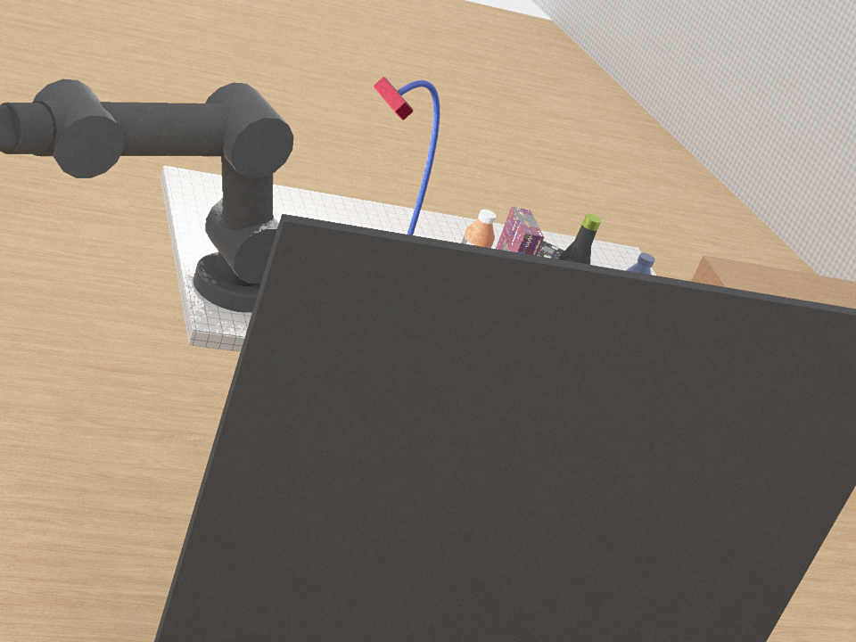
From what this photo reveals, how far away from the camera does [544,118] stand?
20.462ft

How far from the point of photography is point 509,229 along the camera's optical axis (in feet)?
8.71

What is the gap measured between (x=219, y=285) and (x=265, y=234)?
0.12m

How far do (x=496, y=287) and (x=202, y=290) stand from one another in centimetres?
62.3

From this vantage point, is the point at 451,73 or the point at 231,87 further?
the point at 451,73

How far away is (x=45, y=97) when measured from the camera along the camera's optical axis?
2.20m

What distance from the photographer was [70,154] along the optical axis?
217.3 cm

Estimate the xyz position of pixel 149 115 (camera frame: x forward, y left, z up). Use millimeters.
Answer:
(2221, 415, 306)

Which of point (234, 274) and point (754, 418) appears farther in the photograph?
point (234, 274)

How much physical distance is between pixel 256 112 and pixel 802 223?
12.993 feet

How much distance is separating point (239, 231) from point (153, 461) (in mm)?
1277

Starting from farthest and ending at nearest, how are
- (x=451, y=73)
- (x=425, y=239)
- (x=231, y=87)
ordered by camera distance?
(x=451, y=73), (x=231, y=87), (x=425, y=239)

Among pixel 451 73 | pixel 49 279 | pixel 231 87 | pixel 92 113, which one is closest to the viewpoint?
pixel 92 113

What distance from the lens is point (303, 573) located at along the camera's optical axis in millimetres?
2223

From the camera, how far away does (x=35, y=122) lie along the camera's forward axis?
6.939 feet

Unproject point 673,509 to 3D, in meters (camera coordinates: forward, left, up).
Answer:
(2.326, -0.383, -0.294)

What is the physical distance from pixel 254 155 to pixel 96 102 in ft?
0.81

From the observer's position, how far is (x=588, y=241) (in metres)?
2.62

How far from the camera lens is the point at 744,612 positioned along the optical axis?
2501 millimetres

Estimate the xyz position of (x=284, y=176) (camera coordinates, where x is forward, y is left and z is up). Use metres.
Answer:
(5.012, 0.481, 0.487)

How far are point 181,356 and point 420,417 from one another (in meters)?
1.92

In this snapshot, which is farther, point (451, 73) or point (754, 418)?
point (451, 73)

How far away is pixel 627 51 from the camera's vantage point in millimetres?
6865
